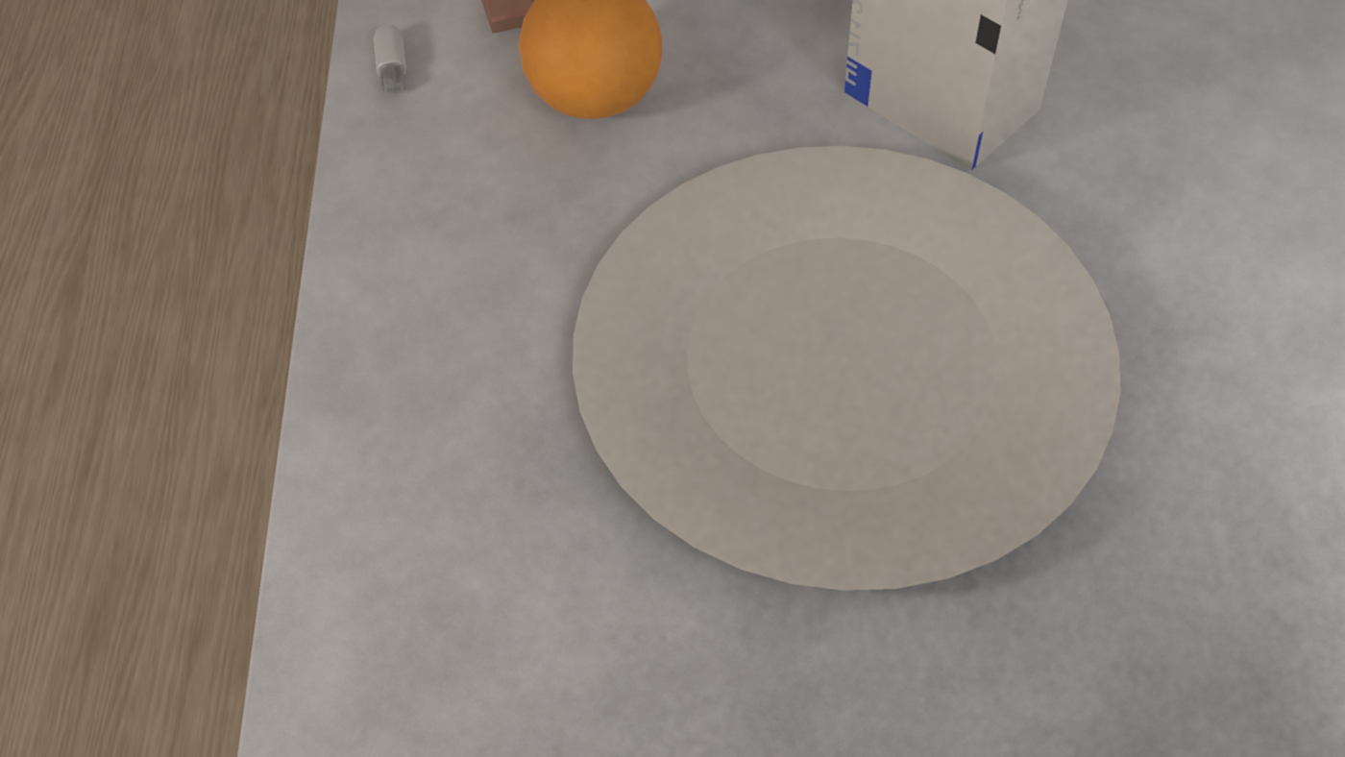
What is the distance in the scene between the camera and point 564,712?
60.3 cm

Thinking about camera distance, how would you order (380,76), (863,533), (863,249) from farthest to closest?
1. (380,76)
2. (863,249)
3. (863,533)

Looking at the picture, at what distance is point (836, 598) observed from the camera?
629mm

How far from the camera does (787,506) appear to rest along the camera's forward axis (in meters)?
0.647

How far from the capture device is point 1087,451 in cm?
65.2

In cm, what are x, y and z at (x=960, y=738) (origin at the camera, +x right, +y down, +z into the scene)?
(12.2, 15.2, 59.1)

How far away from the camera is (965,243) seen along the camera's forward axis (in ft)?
2.400

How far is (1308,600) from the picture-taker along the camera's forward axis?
24.46 inches

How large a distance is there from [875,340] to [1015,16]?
0.574 ft

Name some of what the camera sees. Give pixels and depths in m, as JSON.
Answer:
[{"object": "plate", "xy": [846, 368], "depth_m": 0.696}]

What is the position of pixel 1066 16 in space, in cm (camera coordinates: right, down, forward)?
(23.8, -21.8, 84.1)

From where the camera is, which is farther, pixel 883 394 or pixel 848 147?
pixel 848 147

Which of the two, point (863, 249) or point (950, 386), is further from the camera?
point (863, 249)

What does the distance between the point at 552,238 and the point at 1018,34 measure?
26.5 centimetres

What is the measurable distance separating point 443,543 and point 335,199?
0.231 m

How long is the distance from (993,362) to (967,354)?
1.3 cm

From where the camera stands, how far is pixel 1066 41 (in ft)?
2.720

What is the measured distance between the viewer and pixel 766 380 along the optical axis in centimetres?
69.3
